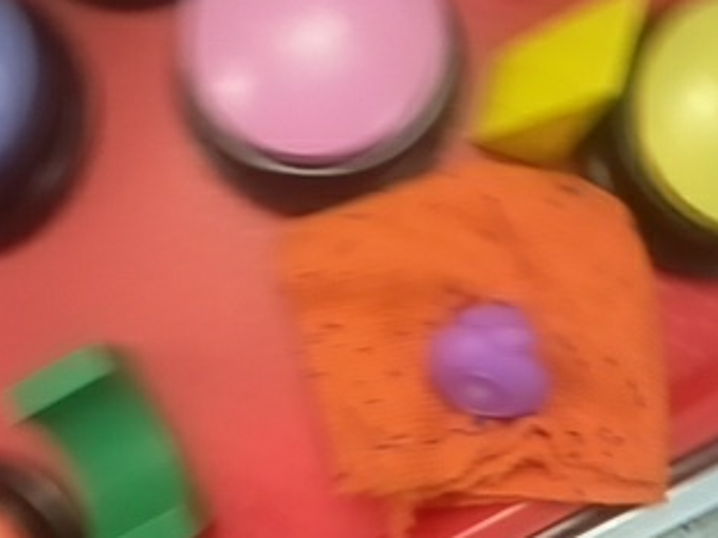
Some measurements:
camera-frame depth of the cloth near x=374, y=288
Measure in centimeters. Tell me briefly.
About 21.5 cm.
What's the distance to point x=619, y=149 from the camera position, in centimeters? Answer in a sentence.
Its depth is about 22.1 cm.
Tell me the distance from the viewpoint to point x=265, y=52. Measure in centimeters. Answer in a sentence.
I'd say 21.6 cm.
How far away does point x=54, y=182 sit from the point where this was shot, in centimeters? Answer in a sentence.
The camera is 24.1 cm from point x=54, y=182.
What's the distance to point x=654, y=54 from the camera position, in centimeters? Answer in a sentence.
The camera is 21.5 cm from point x=654, y=54.
